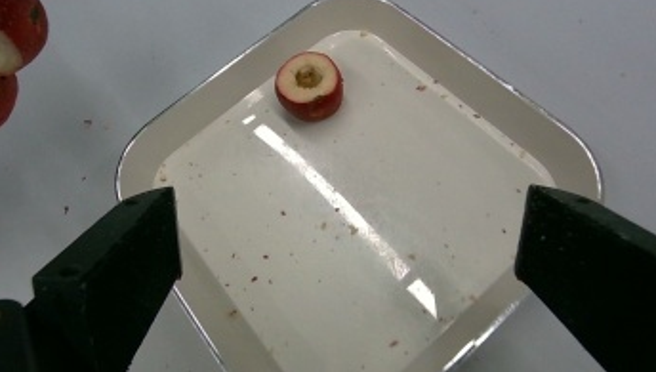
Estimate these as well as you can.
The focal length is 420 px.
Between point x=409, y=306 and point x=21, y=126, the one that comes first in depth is point x=409, y=306.
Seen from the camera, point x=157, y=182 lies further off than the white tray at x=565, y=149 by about 2.7 centimeters.
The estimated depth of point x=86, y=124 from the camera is 20.6 centimeters.
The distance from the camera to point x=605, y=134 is 17.6 centimeters.
